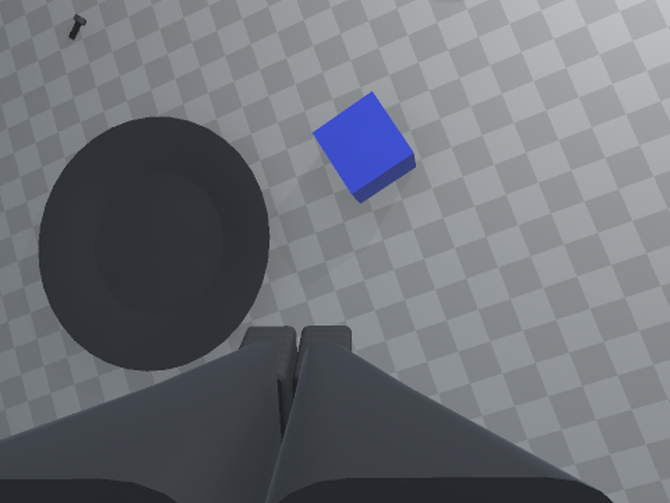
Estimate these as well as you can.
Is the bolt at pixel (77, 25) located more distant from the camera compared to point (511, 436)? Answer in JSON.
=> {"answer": true}
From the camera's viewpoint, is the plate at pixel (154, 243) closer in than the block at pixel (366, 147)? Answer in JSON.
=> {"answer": false}
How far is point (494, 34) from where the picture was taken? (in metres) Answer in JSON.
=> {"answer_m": 0.37}
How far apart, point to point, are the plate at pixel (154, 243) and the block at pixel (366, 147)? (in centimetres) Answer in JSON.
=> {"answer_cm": 21}
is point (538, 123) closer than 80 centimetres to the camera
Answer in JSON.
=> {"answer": true}
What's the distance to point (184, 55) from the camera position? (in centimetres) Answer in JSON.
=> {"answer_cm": 43}
